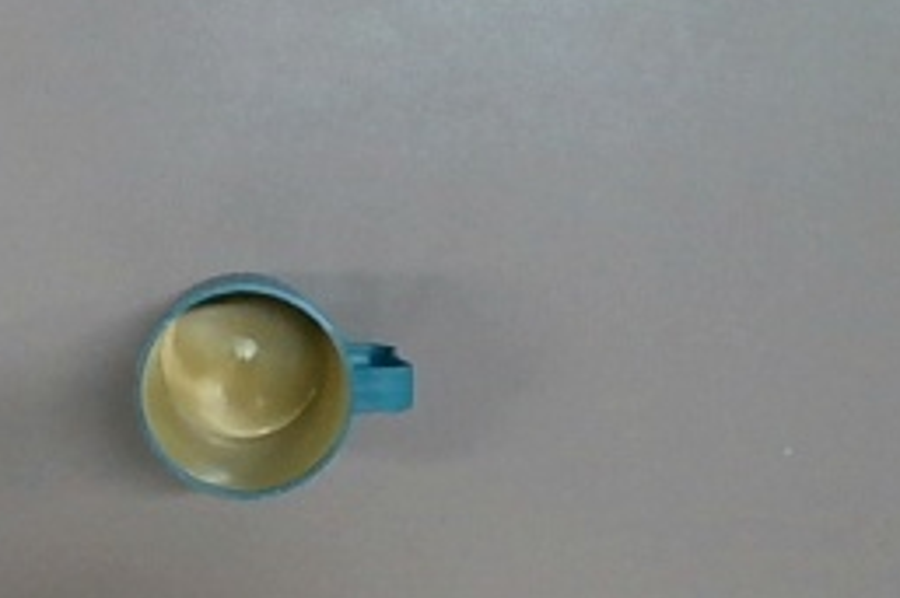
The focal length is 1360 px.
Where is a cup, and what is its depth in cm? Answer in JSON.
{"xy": [253, 386], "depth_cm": 59.9}
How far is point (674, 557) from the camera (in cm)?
62.0
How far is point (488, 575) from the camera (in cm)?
62.3
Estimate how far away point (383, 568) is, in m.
0.622
